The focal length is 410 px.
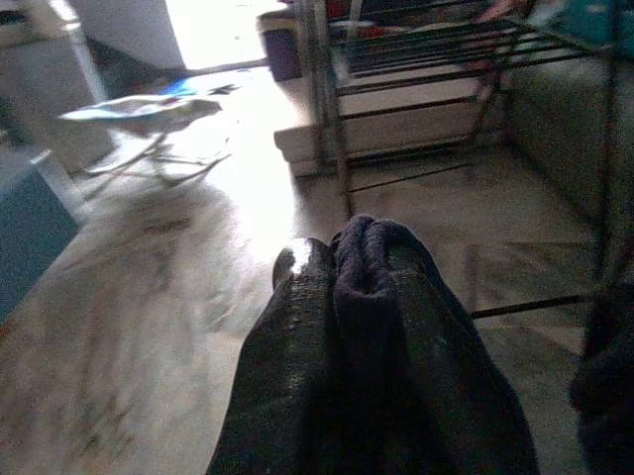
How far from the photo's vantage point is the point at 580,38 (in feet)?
3.43

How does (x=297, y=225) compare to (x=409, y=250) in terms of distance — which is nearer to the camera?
(x=409, y=250)

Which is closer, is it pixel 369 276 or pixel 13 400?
pixel 369 276

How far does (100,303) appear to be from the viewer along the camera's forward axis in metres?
1.04

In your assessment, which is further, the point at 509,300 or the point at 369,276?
the point at 509,300

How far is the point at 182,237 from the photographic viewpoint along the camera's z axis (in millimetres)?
1221

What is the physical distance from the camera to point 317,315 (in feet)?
0.21

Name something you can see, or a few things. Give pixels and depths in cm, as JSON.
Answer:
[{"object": "folding seat", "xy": [148, 114], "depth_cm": 131.8}, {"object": "cloth", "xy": [386, 297], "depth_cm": 6.3}]

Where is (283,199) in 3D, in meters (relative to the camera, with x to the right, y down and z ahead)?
(-0.124, -0.126, 1.328)

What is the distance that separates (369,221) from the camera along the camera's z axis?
0.08 m

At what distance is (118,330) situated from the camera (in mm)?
962

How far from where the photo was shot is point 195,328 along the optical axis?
94.6 centimetres

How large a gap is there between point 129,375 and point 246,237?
48.0 centimetres

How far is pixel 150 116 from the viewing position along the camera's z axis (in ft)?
4.36

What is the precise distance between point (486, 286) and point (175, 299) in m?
0.76

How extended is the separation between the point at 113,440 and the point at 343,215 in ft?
2.63

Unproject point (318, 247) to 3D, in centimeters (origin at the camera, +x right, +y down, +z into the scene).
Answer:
(-0.1, 0.2, 8.3)

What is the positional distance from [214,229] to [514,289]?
848mm
